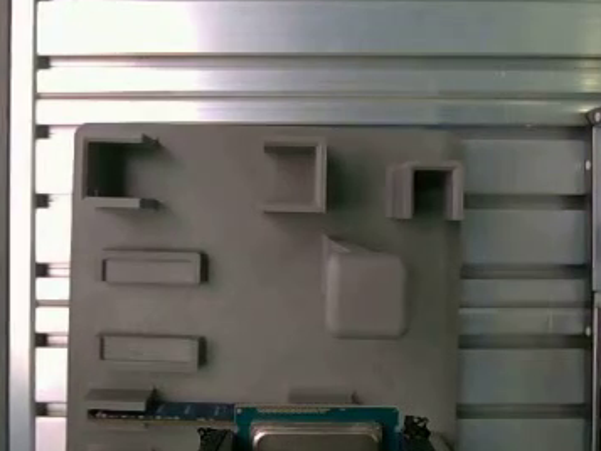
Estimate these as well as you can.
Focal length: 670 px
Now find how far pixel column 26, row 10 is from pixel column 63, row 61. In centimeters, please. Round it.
4 cm or so.
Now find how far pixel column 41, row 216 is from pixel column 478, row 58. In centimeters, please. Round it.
27 cm or so.
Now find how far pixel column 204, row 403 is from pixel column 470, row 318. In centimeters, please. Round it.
16 cm or so.
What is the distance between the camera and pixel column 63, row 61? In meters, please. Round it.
Maybe 0.38 m.
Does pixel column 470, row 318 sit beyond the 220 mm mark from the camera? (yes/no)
yes
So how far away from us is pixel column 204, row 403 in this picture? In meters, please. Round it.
0.37 m or so.
